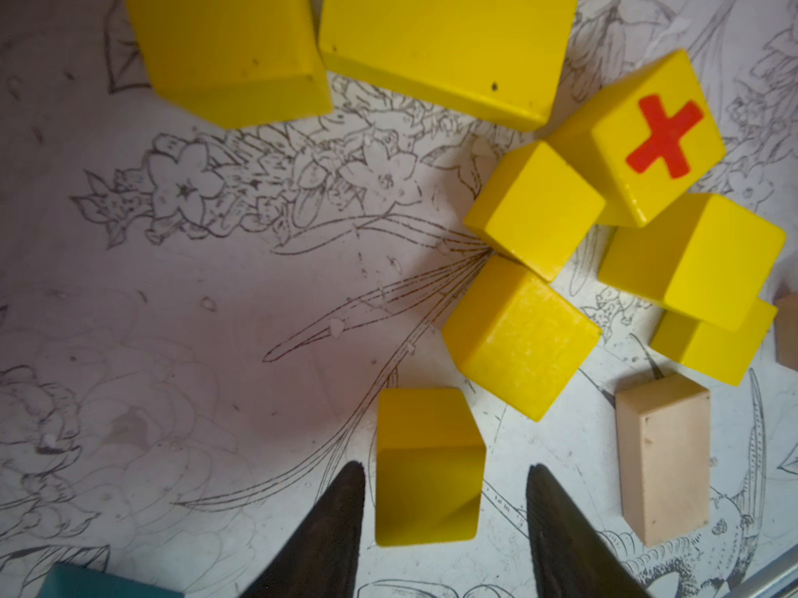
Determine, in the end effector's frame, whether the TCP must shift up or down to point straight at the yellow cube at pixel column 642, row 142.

up

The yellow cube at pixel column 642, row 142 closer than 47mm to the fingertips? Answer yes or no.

no

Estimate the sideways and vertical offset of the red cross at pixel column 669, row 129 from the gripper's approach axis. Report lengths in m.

0.054m to the right and 0.085m up

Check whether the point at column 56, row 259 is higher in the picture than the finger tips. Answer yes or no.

yes

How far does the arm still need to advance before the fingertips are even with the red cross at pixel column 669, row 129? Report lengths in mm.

28mm

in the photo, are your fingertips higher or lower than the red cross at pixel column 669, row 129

lower

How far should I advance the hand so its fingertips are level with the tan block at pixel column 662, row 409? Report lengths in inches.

1.1in

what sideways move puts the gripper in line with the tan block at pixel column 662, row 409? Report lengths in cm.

7.7cm to the right

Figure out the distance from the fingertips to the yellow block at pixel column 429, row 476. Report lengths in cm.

0.8cm

